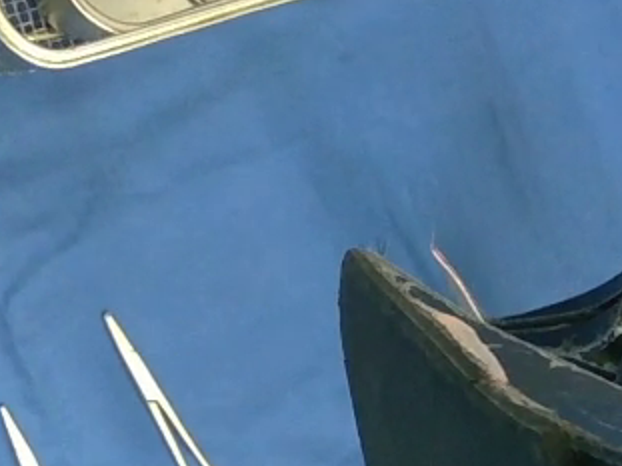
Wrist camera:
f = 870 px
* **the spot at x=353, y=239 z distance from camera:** 44.7 centimetres.
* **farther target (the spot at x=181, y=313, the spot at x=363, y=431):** The spot at x=181, y=313.
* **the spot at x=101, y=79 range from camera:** 36.2 centimetres.
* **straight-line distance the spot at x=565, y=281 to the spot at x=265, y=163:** 22.1 centimetres.
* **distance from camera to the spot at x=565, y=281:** 54.7 centimetres.
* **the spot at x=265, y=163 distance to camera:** 41.5 centimetres.
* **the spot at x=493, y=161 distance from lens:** 51.3 centimetres.
